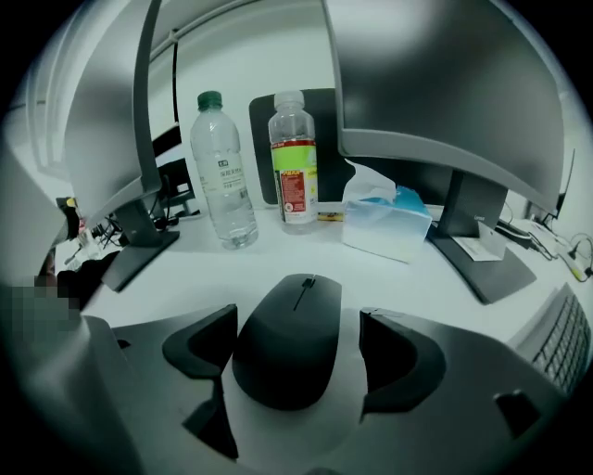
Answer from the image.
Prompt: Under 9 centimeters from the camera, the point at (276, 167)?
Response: no

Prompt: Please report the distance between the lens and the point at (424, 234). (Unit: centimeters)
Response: 11.7 centimeters

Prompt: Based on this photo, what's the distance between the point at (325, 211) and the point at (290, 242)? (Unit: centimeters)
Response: 11.8 centimeters

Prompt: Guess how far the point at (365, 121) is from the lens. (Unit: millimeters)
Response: 66 millimeters

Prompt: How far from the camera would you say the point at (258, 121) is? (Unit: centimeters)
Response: 22.5 centimeters

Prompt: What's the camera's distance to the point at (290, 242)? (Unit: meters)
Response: 0.209 meters

